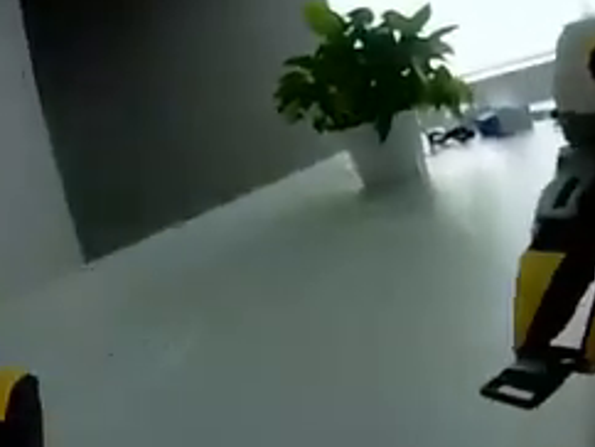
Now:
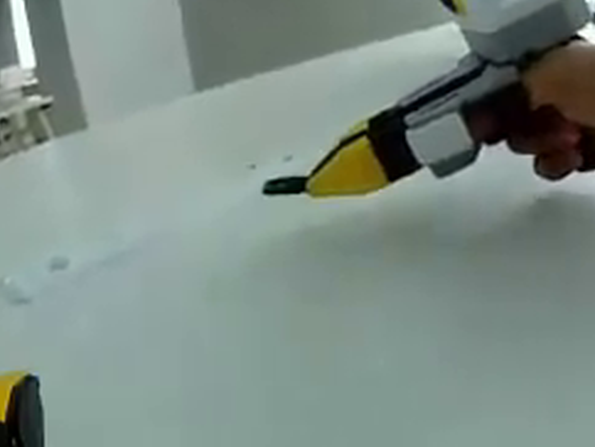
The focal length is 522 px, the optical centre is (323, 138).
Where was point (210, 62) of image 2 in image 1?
[94, 229]
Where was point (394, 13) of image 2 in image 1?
[265, 159]
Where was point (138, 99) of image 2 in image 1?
[27, 271]
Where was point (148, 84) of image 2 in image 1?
[34, 255]
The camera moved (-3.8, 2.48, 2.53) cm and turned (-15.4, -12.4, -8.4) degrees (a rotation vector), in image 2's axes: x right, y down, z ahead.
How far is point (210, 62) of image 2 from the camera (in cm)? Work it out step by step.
Same point in image 1: (94, 229)
Lens distortion: too large to triangulate
Depth by eye ≈ 340.2 cm
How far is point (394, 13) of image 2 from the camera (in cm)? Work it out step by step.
Same point in image 1: (265, 159)
Lens distortion: small
With the camera's turn undone = (265, 159) rotated by (15.4, 12.4, 8.4) degrees = (387, 16)
Disparity in x = 387 − 394 = -7 px, too small to triangulate
Depth by eye ≈ 248.6 cm
